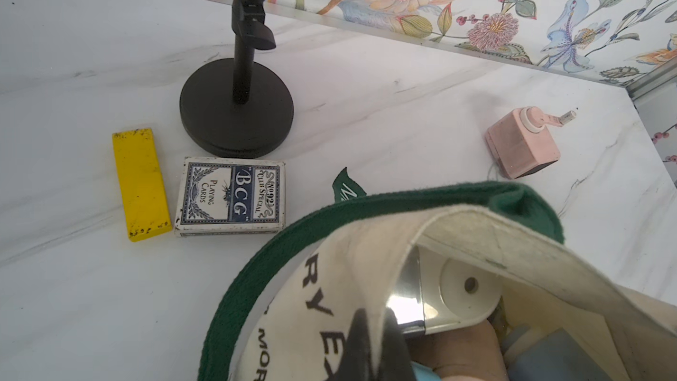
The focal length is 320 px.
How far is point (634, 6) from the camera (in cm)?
54.0
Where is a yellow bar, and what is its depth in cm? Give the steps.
Pixel: (148, 220)
Endpoints: (133, 130), (151, 236)
Size in pixels = sqrt((151 - 133)^2 + (236 - 130)^2) = 108 px
Actual size: about 9.2 cm
Depth = focal length * actual size / size in pixels = 320 * 9.2 / 108 = 27.3 cm
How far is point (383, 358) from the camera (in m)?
0.07
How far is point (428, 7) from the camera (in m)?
0.48
